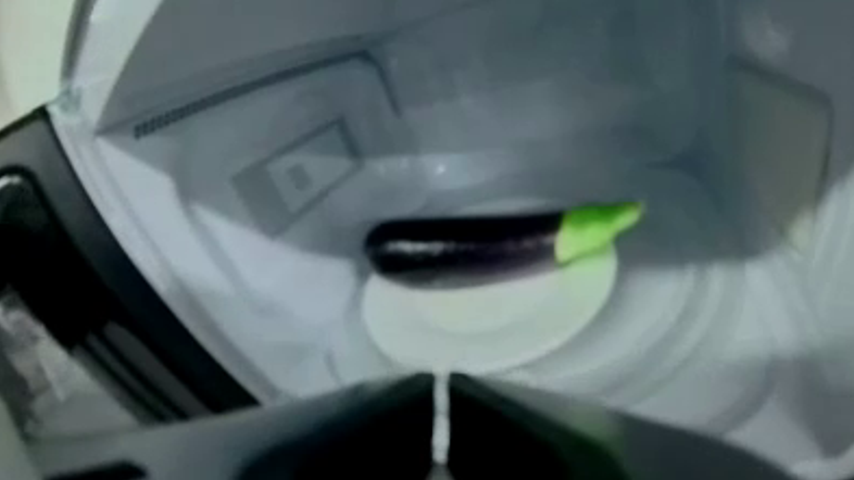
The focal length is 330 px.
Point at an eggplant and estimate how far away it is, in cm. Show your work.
Position in the image: (455, 248)
Edges: (368, 256), (613, 237)
Size in pixels = √((613 - 368)² + (256 - 237)²) = 246 px
Actual size ≈ 13.8 cm
Distance = focal length · actual size / size in pixels = 330 · 13.8 / 246 = 18.5 cm
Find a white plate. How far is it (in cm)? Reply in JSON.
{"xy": [498, 326], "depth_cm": 16.4}
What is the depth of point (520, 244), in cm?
16.5
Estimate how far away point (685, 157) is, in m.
0.235
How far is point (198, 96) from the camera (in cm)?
15.2
